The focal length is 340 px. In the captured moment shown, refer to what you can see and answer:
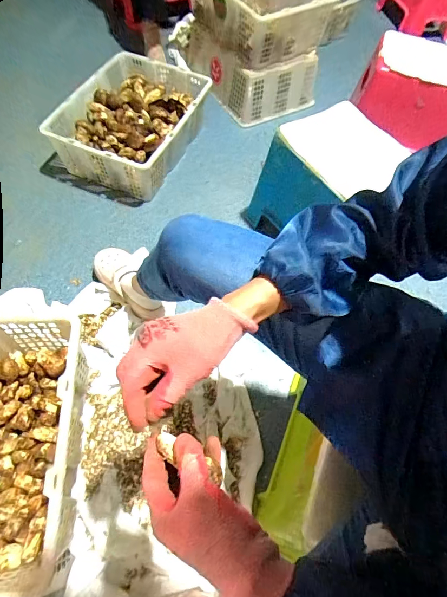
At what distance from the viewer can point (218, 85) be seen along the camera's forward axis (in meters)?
1.225

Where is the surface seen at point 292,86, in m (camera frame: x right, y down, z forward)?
(0.260, -0.799, 1.286)

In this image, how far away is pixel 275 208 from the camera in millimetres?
938

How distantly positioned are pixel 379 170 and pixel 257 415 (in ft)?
2.863

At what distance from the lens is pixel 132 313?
0.857 meters

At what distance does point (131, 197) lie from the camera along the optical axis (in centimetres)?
105.4

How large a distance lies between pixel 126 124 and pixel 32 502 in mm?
992

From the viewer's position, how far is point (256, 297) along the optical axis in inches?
13.43

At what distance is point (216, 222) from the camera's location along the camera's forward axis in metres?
0.448

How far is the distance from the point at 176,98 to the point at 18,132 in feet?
1.700

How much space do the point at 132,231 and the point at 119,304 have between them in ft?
0.799

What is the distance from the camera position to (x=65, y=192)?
1020mm

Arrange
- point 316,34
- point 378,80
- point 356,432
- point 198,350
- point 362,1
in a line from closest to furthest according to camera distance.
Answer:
1. point 198,350
2. point 356,432
3. point 378,80
4. point 316,34
5. point 362,1

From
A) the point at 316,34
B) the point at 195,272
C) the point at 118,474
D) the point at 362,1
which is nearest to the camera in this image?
the point at 195,272

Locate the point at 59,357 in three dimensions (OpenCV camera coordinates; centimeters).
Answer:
(-26.9, 9.7, 56.0)

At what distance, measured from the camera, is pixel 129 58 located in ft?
3.562

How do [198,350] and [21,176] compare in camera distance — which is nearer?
[198,350]

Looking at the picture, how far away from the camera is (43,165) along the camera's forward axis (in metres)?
1.056

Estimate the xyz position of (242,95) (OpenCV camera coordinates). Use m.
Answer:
(0.066, -0.716, 1.201)

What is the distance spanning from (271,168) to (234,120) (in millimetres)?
543

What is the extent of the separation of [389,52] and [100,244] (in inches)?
40.57

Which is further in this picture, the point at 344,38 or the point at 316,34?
the point at 344,38
